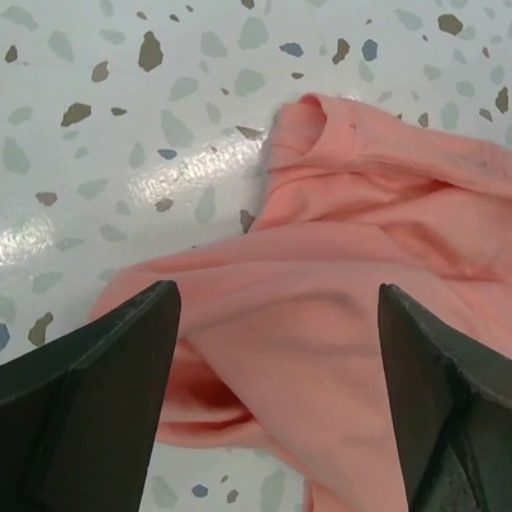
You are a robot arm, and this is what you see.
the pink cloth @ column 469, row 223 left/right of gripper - right
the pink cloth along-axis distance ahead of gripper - 0.131 m
